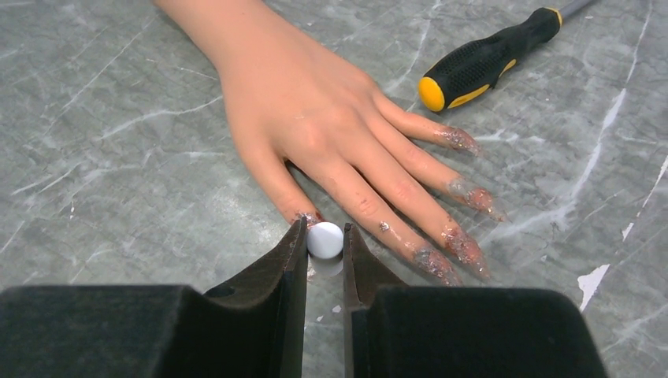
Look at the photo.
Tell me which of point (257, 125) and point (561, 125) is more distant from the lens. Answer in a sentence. Of point (257, 125) and point (561, 125), the one with the larger depth is point (561, 125).
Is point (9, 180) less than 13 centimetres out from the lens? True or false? False.
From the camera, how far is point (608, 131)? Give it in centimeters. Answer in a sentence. Point (608, 131) lies at roughly 21 centimetres from the camera.
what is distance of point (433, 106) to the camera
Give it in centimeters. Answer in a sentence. The image puts point (433, 106) at a depth of 19 centimetres.
